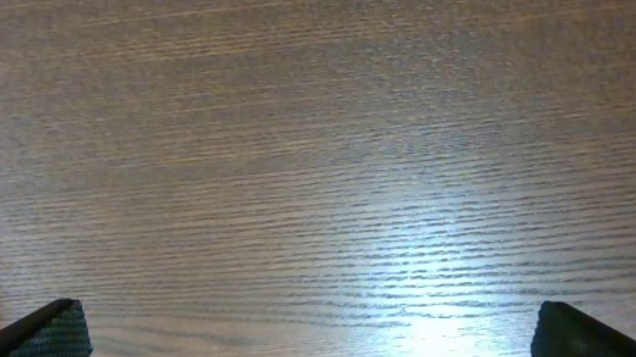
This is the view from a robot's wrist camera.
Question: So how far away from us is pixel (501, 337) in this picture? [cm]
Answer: 23.0

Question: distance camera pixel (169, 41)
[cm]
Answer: 16.7

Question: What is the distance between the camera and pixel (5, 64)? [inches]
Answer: 6.6

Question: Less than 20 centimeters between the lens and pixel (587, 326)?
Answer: Yes

